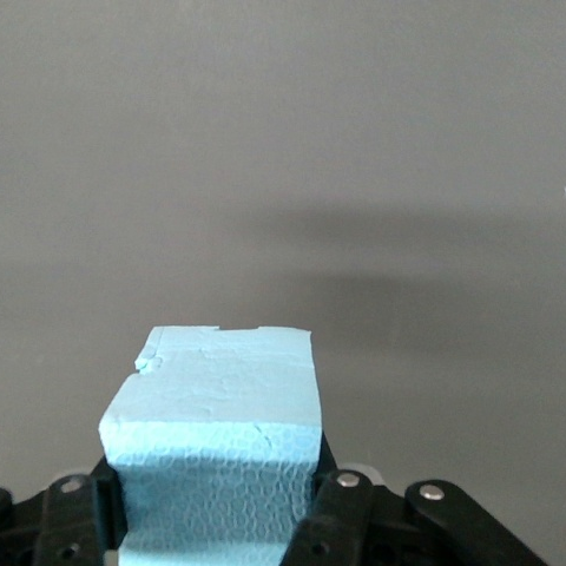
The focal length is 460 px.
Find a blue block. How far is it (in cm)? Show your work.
Location: (211, 430)
Edges: (104, 446), (318, 446)
Apparent span = 318 - 104 = 214 px
Actual span ~ 5.5 cm
Depth = focal length * actual span / apparent span = 460 * 5.5 / 214 = 11.8 cm
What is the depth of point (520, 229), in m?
0.411
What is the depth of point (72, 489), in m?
0.112
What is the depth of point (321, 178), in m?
0.404
